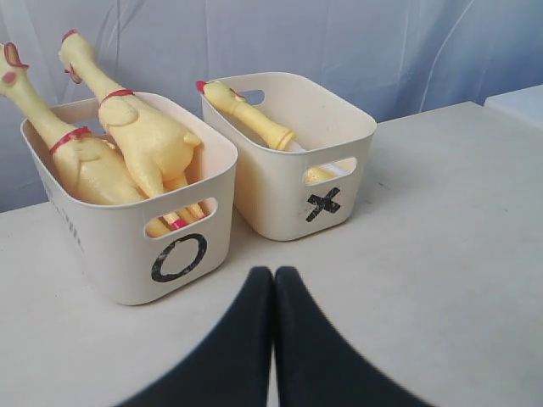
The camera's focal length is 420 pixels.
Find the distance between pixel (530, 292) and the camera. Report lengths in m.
0.502m
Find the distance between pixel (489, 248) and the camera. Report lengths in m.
0.565m
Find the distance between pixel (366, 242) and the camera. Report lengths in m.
0.561m
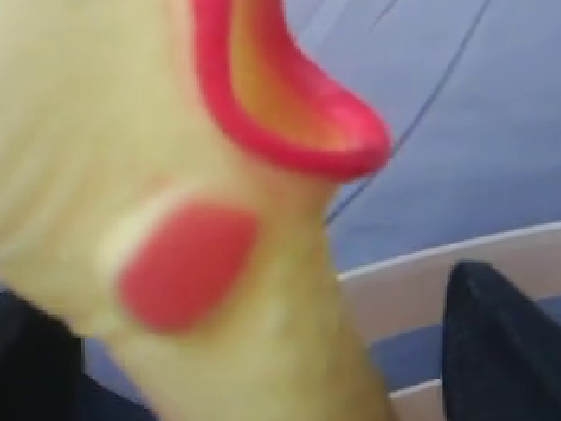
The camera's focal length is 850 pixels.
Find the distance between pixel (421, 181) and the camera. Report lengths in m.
0.444m
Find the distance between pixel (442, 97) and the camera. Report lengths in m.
0.403m
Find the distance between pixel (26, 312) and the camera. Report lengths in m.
0.098m
